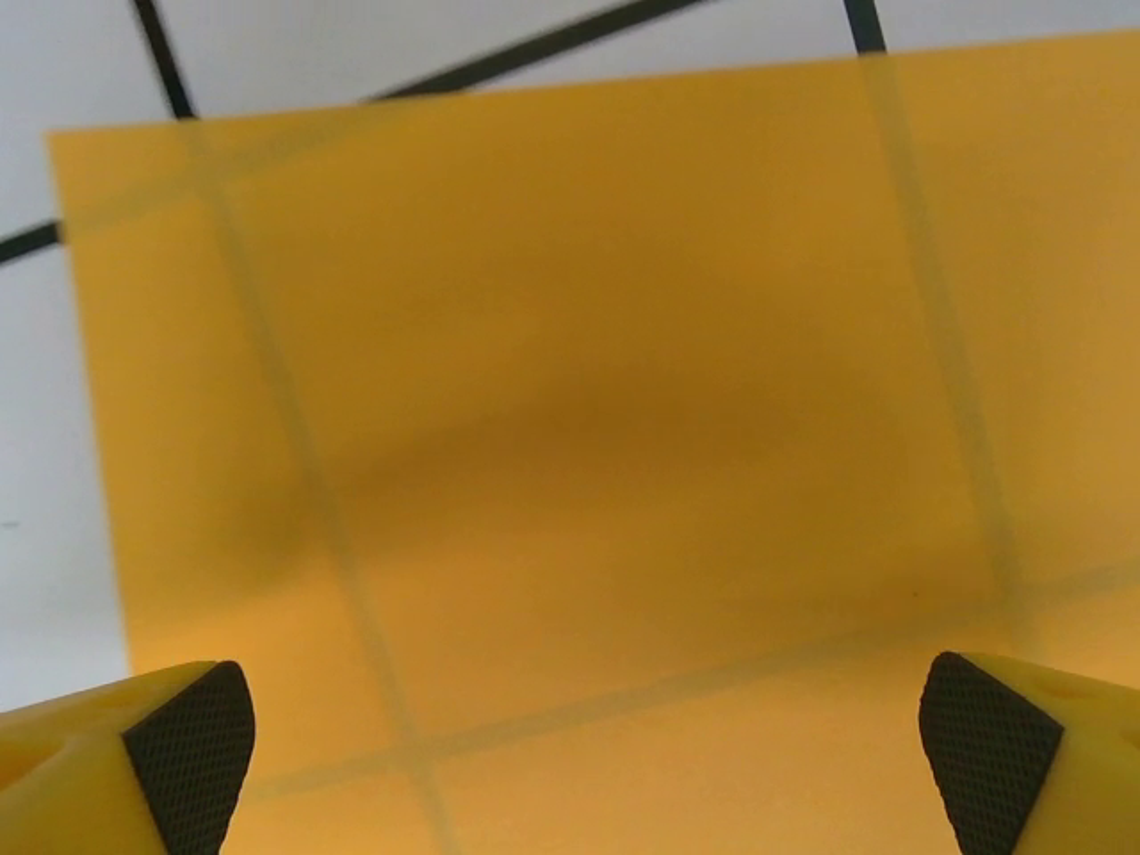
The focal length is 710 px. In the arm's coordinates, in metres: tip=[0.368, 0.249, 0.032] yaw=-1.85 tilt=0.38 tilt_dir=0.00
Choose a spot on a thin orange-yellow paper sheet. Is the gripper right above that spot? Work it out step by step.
Thin orange-yellow paper sheet: at (583, 437)
Going straight down, the gripper lands at: (597, 633)
Offset right in the picture ≈ -0.002 m
Offset up in the picture ≈ 0.033 m
Picture right, in the arm's axes = (cos(yaw), sin(yaw)) = (cos(-1.85), sin(-1.85)) = (-0.276, -0.961)
Picture up, in the arm's axes = (-sin(yaw), cos(yaw)) = (0.961, -0.276)
Move = offset right × picture right + offset up × picture up = -0.002 × (-0.276, -0.961) + 0.033 × (0.961, -0.276) = (0.032, -0.007) m
New position = tip + move = (0.368, 0.249) + (0.032, -0.007) = (0.400, 0.242) m
Distance to move = √(0.032² + (-0.007)²) = 0.033 m
Lined up (within 0.02 m)? 0.033 ≥ 0.02, so no
